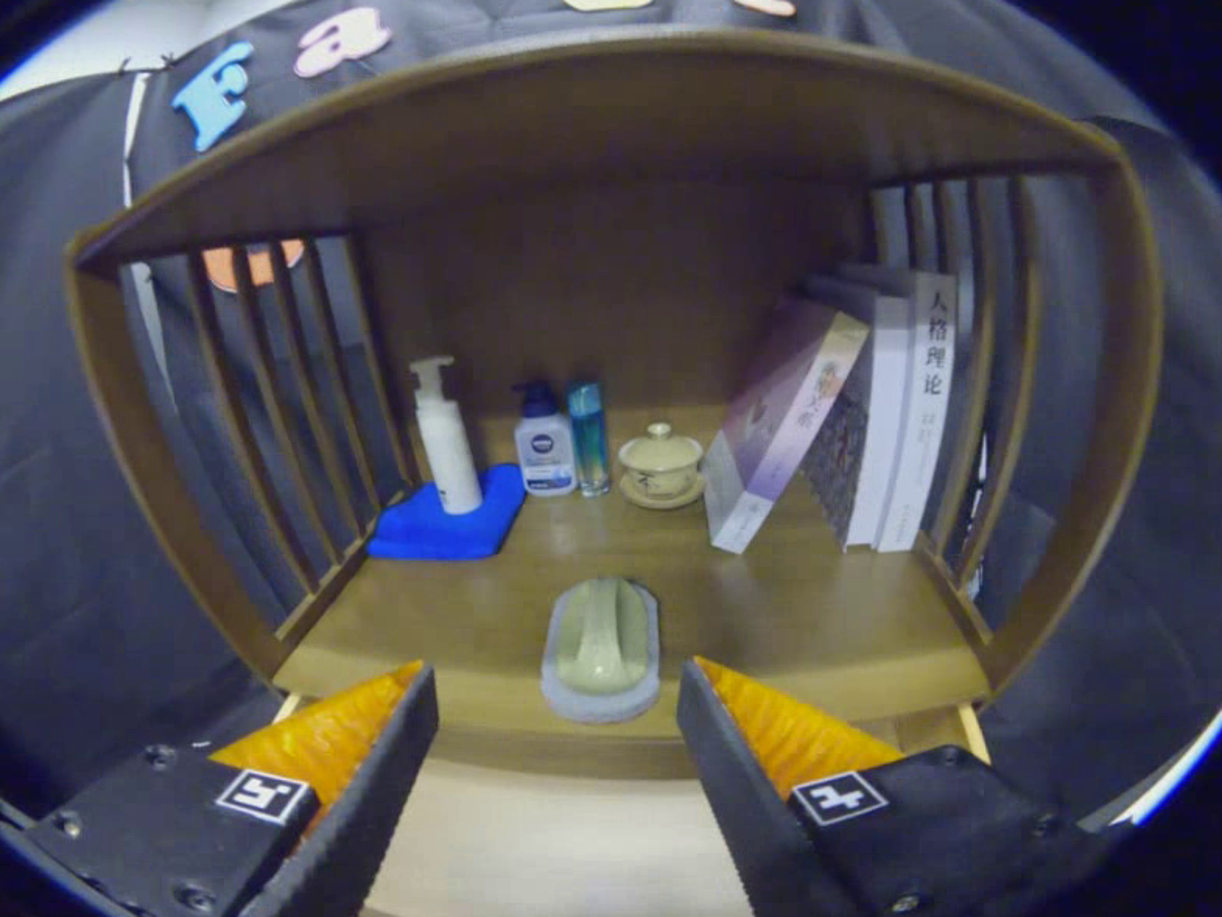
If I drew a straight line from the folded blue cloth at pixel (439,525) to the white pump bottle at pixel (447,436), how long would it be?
Best guess: 10.0 cm.
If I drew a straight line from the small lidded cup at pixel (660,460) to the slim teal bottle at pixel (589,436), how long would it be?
Best guess: 8.1 cm.
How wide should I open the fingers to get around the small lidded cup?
7.6 cm or so.
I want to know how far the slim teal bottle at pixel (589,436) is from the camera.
Maybe 50.7 cm.
